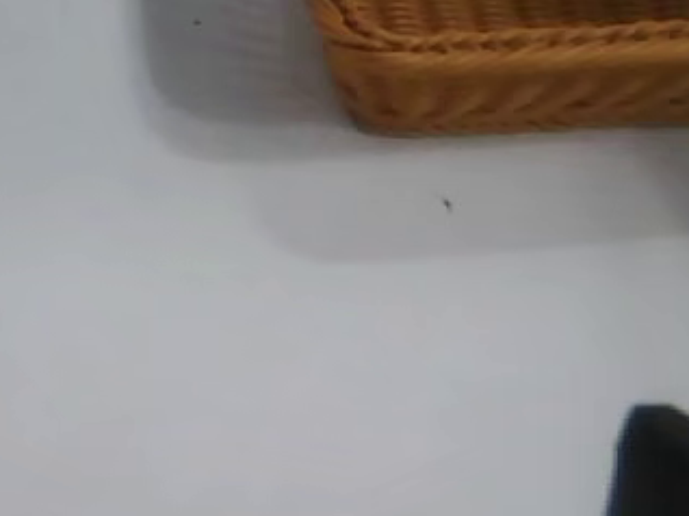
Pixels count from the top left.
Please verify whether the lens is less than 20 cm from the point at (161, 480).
no
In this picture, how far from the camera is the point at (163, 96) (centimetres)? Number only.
43.6
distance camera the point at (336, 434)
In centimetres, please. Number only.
36.3
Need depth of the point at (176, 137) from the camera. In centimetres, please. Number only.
42.5
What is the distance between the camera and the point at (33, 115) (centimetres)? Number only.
41.9
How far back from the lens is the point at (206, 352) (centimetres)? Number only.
37.2
